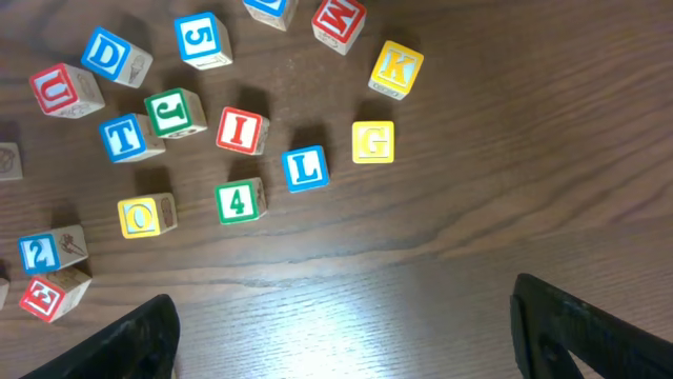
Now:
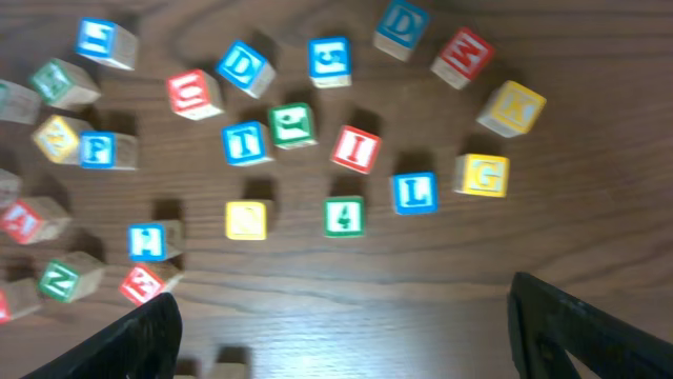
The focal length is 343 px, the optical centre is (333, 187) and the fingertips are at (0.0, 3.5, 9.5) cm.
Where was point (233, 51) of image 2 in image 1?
[96, 39]
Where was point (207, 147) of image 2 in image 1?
[94, 146]
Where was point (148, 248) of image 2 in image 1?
[42, 260]
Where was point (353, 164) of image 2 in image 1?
[238, 147]
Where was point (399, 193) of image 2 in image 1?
[288, 170]
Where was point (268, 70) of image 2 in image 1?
[141, 56]
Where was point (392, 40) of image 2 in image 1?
[261, 10]
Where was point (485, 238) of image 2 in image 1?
[389, 204]
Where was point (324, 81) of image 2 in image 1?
[201, 62]
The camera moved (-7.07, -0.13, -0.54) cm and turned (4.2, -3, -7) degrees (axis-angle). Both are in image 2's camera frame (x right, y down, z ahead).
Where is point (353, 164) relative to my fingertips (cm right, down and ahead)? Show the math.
Match in image 1: (238, 147)
Lens distortion: small
With the camera's turn undone = (238, 147) rotated by (-4.2, 3, 7) degrees = (262, 163)
Parallax in x = 262 - 353 = -91 px
Pixels from centre = 262 - 333 = -71 px
Depth = (focal length × move right - pixels from centre × move ahead) / parallax = (343 × (-7.07) - (-71) × (-0.54)) / (-91) = (-2425.01 - 38.34) / (-91) = -2463.35 / (-91) = 27.1 cm
Right of the camera = (x - centre x) × depth / focal length = (353 - 333) × 27.1 / 343 = 1.6 cm
Down from the camera = (y - centre y) × depth / focal length = (164 - 187) × 27.1 / 343 = -1.8 cm
From the fingertips = (right, down, depth) - fingertips = (1.6, -1.8, 27.1) - (0.0, 3.5, 9.5) = (1.6, -5.3, 17.6) cm
Between the fingers? no
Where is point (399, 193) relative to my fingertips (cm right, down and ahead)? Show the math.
Match in image 1: (288, 170)
Lens distortion: small
With the camera's turn undone = (288, 170) rotated by (-4.2, 3, 7) degrees = (307, 191)
Parallax in x = 307 - 399 = -92 px
Pixels from centre = 307 - 333 = -26 px
Depth = (focal length × move right - pixels from centre × move ahead) / parallax = (343 × (-7.07) - (-26) × (-0.54)) / (-92) = (-2425.01 - 14.04) / (-92) = -2439.05 / (-92) = 26.5 cm
Right of the camera = (x - centre x) × depth / focal length = (399 - 333) × 26.5 / 343 = 5.1 cm
Down from the camera = (y - centre y) × depth / focal length = (193 - 187) × 26.5 / 343 = 0.5 cm
From the fingertips = (right, down, depth) - fingertips = (5.1, 0.5, 26.5) - (0.0, 3.5, 9.5) = (5.1, -3.0, 17.0) cm
Between the fingers? no
